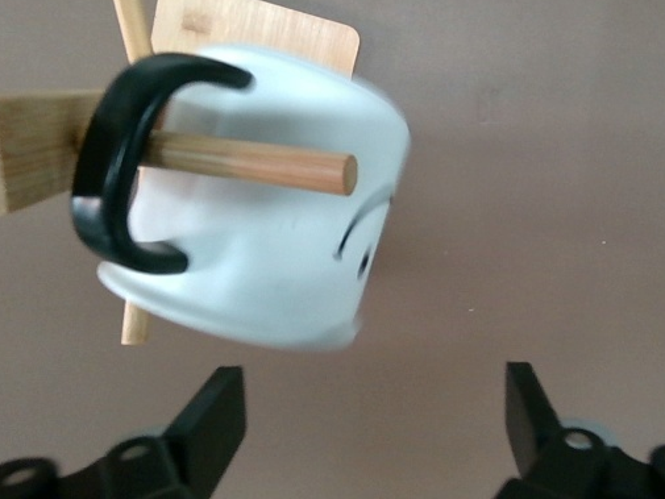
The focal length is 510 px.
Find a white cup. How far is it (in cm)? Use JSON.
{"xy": [281, 256], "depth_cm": 14.5}
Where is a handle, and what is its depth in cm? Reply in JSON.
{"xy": [129, 109], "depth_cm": 11.5}
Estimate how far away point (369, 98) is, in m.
0.147
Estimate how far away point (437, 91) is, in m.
0.446
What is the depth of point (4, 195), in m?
0.107
